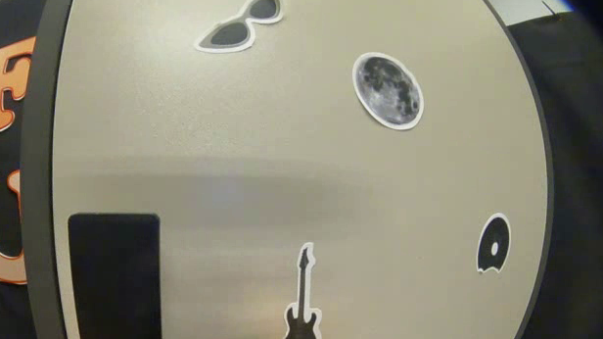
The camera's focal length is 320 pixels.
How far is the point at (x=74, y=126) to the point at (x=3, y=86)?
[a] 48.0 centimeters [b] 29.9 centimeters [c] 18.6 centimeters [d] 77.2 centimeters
d
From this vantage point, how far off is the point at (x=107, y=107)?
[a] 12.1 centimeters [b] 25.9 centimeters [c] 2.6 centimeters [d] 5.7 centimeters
a
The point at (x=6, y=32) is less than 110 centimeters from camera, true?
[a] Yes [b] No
a
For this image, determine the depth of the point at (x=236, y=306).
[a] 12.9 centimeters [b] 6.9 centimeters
a
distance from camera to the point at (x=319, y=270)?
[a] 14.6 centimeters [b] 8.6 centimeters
a
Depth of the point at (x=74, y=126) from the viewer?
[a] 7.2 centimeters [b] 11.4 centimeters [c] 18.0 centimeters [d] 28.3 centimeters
b
